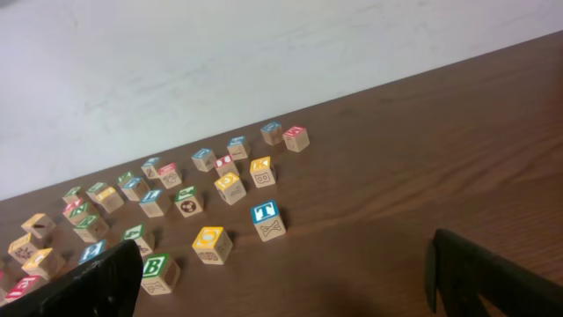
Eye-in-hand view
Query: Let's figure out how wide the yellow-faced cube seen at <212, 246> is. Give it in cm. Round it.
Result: Around 4 cm
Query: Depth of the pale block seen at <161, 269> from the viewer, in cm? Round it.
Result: Around 30 cm
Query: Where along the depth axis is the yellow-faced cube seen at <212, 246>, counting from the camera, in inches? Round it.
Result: Around 12 in
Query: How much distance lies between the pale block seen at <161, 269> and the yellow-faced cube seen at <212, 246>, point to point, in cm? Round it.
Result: Around 6 cm
